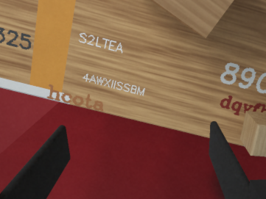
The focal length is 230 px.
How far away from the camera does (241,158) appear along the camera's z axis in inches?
28.27

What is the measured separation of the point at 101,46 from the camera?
19.6 cm

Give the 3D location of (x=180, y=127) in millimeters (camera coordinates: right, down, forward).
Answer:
(46, 26, 215)

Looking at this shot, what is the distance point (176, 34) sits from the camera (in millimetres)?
185

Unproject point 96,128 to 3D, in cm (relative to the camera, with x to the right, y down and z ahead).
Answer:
(-10.4, 8.4, 71.4)

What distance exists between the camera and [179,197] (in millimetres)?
517

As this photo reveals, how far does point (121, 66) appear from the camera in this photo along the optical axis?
7.91 inches

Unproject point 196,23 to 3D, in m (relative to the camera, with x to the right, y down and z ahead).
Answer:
(0.037, -0.044, 0.126)

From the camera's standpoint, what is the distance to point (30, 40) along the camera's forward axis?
20.2cm

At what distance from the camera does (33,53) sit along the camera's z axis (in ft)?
0.68

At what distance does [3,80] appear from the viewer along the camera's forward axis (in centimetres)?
21.8

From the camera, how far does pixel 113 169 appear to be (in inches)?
22.05
